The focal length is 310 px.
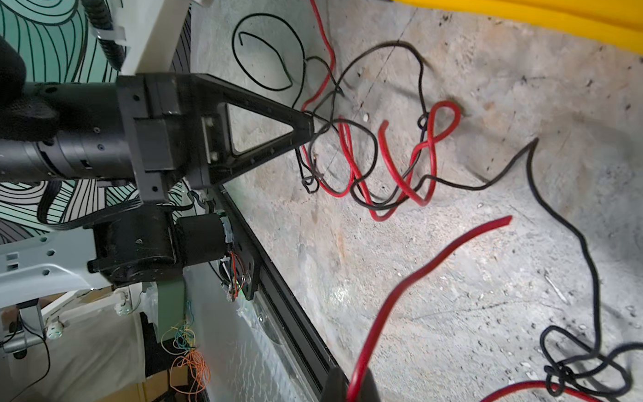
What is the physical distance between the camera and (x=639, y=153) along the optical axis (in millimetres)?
99

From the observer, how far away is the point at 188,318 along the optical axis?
0.81 m

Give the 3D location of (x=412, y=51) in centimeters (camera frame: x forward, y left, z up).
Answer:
(17.3, -5.2, 7.9)

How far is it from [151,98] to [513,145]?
18.1 cm

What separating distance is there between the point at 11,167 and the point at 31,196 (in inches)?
20.41

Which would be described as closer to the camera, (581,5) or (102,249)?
(581,5)

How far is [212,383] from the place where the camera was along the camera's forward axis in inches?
26.33

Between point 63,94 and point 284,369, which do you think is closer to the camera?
point 63,94

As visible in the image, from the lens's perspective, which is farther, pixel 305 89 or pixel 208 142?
pixel 305 89

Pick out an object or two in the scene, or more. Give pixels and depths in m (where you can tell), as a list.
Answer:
- red cable (413, 275)
- small black knot (559, 373): 0.125 m

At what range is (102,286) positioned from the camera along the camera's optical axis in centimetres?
36.9

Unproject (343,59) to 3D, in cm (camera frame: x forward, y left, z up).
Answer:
(22.6, -1.7, 9.6)

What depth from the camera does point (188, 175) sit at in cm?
20.9

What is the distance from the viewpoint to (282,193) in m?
0.33

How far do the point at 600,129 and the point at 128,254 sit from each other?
40.5 cm

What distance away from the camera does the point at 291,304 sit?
0.33 meters

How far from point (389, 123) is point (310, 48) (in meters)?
0.11

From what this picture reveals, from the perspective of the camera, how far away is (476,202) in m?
0.15
